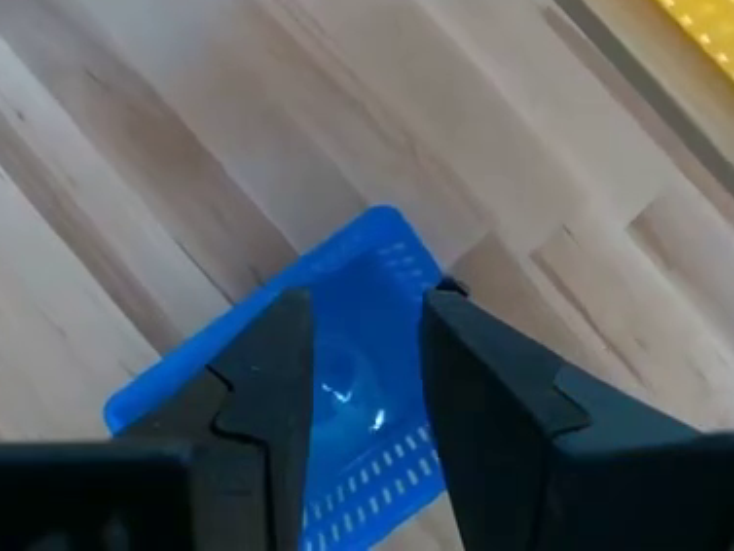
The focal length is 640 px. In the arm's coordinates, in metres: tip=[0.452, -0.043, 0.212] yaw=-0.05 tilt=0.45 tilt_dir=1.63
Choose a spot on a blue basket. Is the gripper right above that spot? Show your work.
Blue basket: pixel (368, 271)
Going straight down, the gripper lands at: (350, 279)
Offset right in the image ≈ 0.009 m
Offset up in the image ≈ 0.003 m
Image right, in the arm's axes = (cos(yaw), sin(yaw)) = (cos(-0.05), sin(-0.05)) = (0.999, -0.050)
Image up, in the arm's axes = (-sin(yaw), cos(yaw)) = (0.050, 0.999)
Move = offset right × image right + offset up × image up = 0.009 × (0.999, -0.050) + 0.003 × (0.050, 0.999) = (0.009, 0.003) m
Target = tip + move = (0.452, -0.043) + (0.009, 0.003) = (0.461, -0.040) m
Distance to move = √(0.009² + 0.003²) = 0.009 m
Lined up (within 0.02 m)? 0.009 < 0.02, so yes
